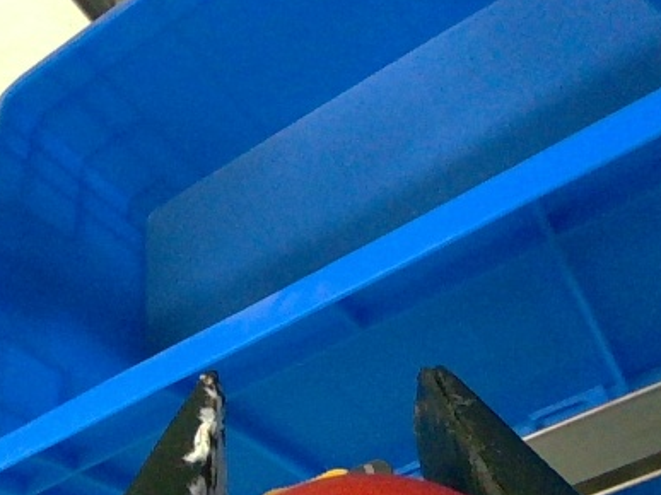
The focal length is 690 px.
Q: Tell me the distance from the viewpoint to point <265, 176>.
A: Looks like 0.526 m.
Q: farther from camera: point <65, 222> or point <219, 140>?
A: Farther: point <219, 140>
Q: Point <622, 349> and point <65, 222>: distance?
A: About 0.357 m.
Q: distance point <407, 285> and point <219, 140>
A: About 0.351 m, straight-line.
